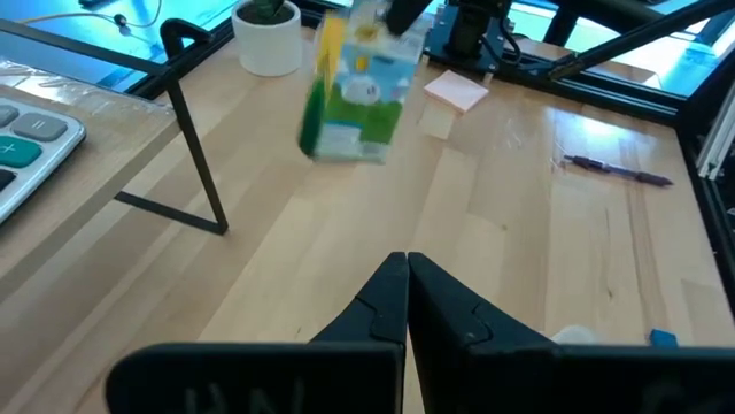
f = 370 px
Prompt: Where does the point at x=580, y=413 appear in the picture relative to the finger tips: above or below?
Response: In the picture, the point at x=580, y=413 is below the finger tips.

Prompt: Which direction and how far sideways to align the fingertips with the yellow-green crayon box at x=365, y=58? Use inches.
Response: Just about 0.6 inches left.

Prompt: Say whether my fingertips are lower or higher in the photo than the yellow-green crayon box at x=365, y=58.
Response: In the photo, the fingertips appear lower than the yellow-green crayon box at x=365, y=58.

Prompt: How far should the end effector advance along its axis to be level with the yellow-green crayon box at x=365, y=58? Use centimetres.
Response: Around 18.1 centimetres forward.

